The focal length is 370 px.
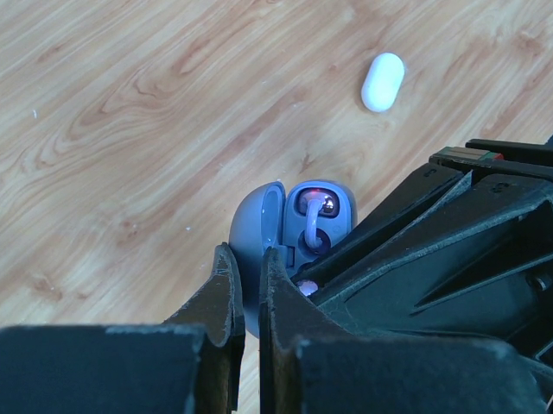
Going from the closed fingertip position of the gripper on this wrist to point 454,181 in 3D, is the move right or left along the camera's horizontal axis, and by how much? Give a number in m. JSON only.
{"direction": "right", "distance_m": 0.073}

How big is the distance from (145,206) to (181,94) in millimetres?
117

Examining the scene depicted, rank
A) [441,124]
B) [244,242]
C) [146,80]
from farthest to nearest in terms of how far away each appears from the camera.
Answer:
[441,124] → [146,80] → [244,242]

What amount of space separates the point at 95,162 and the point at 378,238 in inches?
11.78

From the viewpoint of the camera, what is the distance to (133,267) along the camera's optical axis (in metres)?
0.352

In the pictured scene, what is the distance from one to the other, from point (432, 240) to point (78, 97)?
342 millimetres

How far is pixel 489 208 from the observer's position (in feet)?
0.372

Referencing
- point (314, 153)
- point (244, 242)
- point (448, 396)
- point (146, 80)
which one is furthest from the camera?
point (314, 153)

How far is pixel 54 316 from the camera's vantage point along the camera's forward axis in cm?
33.0

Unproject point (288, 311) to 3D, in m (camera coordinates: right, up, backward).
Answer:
(0.003, -0.024, -0.084)

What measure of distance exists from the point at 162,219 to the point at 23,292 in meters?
0.138

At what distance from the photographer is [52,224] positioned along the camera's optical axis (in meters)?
0.330

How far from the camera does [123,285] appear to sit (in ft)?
1.145

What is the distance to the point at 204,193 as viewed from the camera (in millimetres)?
374

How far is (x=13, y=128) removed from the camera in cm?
32.1

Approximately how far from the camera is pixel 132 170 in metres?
0.353

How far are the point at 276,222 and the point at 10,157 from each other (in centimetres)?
30.3

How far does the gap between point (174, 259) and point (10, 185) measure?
0.160 m

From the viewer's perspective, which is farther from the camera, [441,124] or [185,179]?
[441,124]

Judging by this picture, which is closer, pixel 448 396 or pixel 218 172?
pixel 448 396

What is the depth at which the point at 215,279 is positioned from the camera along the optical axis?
106 mm

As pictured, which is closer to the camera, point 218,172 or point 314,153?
point 218,172

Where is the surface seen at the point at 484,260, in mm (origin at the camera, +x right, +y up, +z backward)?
(69, -18, -127)

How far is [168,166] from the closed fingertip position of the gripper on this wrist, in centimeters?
24.3

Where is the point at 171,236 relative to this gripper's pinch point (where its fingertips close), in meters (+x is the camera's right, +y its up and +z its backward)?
(-0.094, -0.011, -0.215)

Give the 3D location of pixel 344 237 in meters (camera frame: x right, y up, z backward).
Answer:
(0.025, -0.011, -0.139)

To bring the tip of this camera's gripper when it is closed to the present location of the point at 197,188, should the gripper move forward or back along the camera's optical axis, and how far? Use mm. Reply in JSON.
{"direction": "forward", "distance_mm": 223}
